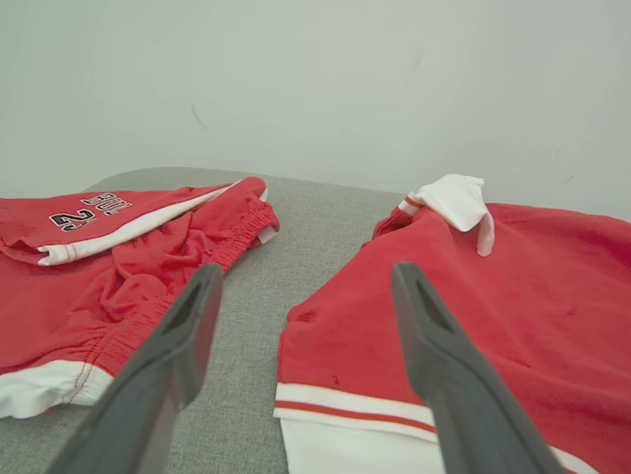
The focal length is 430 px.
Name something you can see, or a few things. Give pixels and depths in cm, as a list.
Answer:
- garment [572,315]: 27.9 cm

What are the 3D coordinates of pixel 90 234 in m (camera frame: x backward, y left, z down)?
(-0.289, 0.158, -0.002)

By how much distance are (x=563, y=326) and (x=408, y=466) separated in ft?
0.485

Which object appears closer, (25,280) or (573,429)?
(573,429)

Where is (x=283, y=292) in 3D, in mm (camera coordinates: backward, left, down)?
(-280, 22, 36)

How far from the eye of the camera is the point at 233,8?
553mm

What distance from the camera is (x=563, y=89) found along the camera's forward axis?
0.567m

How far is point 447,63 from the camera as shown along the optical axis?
563 millimetres

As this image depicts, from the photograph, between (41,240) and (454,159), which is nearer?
(41,240)

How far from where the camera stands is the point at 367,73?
57.6cm

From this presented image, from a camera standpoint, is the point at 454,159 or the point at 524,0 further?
the point at 454,159

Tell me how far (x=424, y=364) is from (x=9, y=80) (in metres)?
0.768

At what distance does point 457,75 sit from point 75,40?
0.534m

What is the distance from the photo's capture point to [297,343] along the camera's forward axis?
212 millimetres

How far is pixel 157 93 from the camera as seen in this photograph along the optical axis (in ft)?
1.994

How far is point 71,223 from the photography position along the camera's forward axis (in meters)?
0.324

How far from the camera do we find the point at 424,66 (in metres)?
0.567
